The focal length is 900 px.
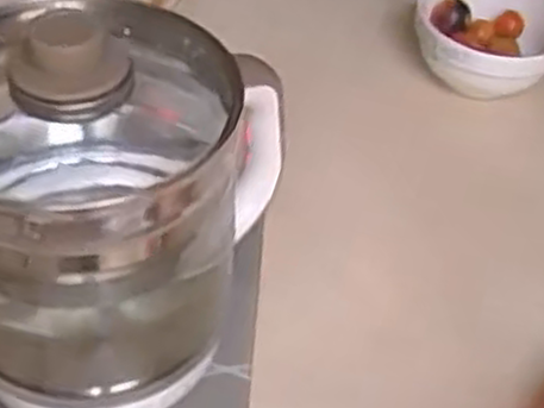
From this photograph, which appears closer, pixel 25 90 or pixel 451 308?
pixel 25 90

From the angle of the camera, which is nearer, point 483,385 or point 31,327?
point 31,327

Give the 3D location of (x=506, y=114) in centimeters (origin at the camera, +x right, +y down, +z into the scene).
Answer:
(20.5, -7.8, 77.6)

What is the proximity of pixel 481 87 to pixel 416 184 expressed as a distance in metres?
0.107

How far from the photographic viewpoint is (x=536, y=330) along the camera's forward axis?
594 millimetres

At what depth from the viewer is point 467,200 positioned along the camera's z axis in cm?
69.4

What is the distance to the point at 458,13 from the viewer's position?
2.579ft

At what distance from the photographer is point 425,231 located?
2.185ft

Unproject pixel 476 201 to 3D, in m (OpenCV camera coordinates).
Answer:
(0.160, -0.002, 0.694)

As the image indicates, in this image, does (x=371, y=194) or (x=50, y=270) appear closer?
(x=50, y=270)

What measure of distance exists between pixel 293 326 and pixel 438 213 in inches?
6.71

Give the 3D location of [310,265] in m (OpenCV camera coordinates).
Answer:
(0.027, 0.043, 0.627)

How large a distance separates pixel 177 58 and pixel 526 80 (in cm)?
36.3

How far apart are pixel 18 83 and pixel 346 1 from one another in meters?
0.523

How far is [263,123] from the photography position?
20.02 inches

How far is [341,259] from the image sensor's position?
63.8 centimetres

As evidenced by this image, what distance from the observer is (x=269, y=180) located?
1.788 feet

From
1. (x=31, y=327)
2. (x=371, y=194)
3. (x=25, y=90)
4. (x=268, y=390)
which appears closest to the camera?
(x=25, y=90)

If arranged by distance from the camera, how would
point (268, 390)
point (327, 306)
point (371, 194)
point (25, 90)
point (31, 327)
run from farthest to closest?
1. point (371, 194)
2. point (327, 306)
3. point (268, 390)
4. point (31, 327)
5. point (25, 90)

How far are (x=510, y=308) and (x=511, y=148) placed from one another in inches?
7.27

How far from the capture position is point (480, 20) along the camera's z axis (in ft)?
2.591

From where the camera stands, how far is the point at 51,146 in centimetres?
51.6

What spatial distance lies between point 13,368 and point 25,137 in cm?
13.2
